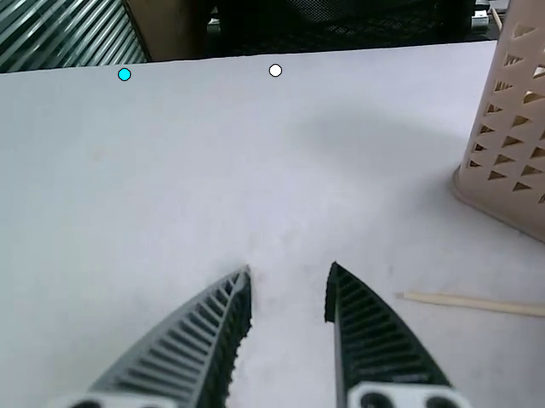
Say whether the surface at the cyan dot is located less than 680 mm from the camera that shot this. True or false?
True

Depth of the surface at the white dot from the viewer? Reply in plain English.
Around 375 mm.

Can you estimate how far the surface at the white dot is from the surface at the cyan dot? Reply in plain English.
roughly 156 mm

